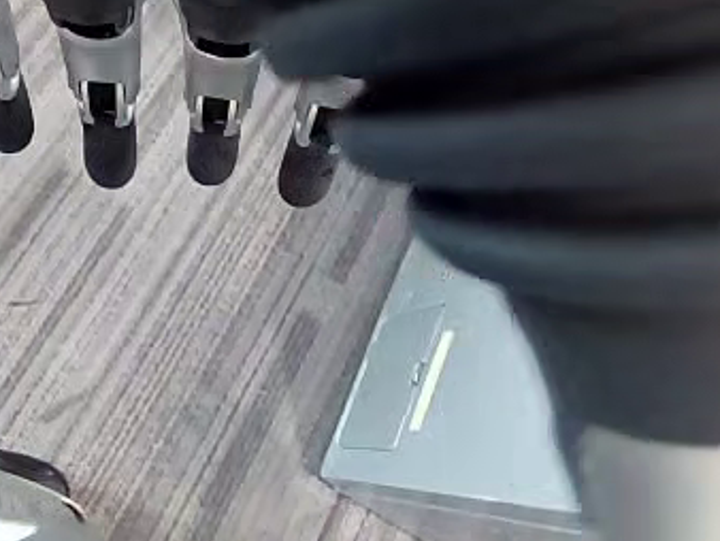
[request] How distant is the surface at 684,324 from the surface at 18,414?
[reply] 583 mm
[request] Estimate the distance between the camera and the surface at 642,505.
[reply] 89 mm
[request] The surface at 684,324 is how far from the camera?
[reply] 69 mm
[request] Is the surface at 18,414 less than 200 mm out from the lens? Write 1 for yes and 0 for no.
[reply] 0
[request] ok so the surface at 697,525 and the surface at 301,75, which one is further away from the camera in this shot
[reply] The surface at 697,525
